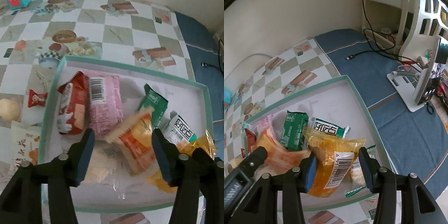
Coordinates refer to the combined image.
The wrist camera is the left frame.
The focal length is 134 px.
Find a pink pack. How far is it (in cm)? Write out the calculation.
Pixel: (104, 107)
Edge pixels: (89, 105), (121, 100)
Size in the image = sqrt((121 - 89)^2 + (105 - 100)^2) = 32 px
Actual size ≈ 4.5 cm
Distance = focal length * actual size / size in the image = 134 * 4.5 / 32 = 18.8 cm
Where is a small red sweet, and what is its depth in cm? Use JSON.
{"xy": [37, 98], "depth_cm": 17.5}
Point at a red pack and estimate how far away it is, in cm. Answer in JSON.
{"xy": [75, 109], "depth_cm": 15.9}
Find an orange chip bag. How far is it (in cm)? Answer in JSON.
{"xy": [138, 141], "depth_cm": 15.0}
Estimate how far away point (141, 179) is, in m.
0.18
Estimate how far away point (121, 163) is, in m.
0.19
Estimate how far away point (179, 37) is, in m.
0.33
